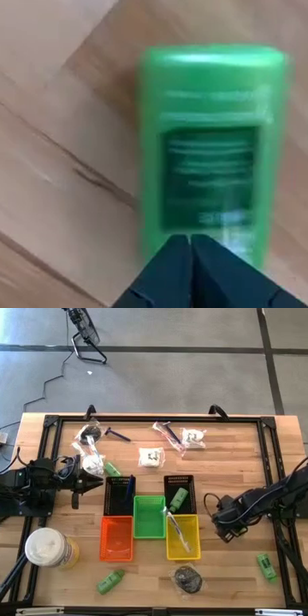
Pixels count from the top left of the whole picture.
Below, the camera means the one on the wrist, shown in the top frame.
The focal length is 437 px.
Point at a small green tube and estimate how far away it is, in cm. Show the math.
Pixel: (213, 149)
Edges: (140, 148), (276, 159)
Apparent span = √((276 - 140)² + (159 - 148)²) = 136 px
Physical span ≈ 3.9 cm
Depth = focal length · physical span / apparent span = 437 · 3.9 / 136 = 12.5 cm
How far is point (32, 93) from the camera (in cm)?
12.9
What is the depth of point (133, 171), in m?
0.139
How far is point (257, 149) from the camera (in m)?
0.120
